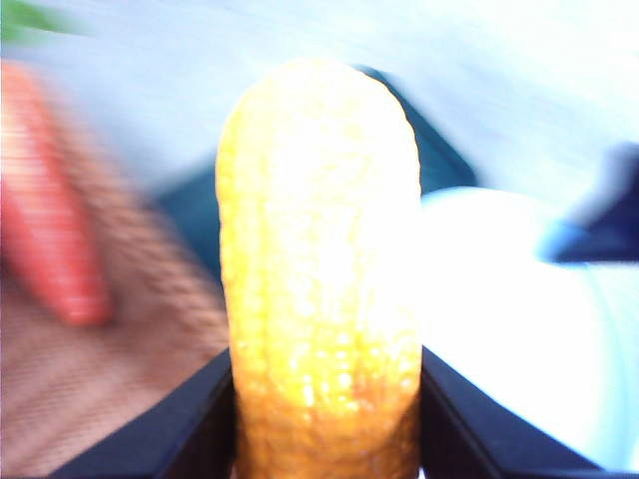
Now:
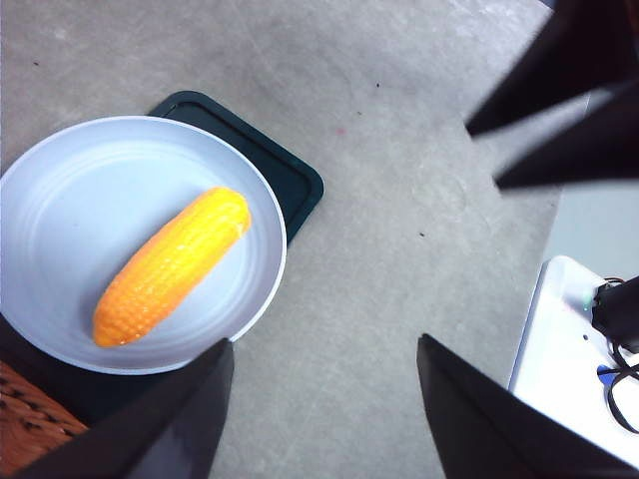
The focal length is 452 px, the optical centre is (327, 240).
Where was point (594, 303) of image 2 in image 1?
out of view
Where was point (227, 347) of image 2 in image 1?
on the gripper
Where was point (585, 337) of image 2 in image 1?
out of view
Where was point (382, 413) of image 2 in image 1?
hidden
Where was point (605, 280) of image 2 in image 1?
out of view
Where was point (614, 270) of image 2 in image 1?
out of view
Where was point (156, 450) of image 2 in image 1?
on the gripper
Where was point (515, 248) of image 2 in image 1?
out of view
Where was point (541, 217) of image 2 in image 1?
out of view
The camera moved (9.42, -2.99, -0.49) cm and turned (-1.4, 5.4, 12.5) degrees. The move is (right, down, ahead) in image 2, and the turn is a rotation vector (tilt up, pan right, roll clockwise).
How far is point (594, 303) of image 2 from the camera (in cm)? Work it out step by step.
Same point in image 1: out of view, so can't triangulate
Depth ≈ 47.0 cm
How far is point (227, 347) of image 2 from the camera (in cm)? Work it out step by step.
Same point in image 1: it moves with the camera, so can't triangulate
Depth ≈ 11.5 cm
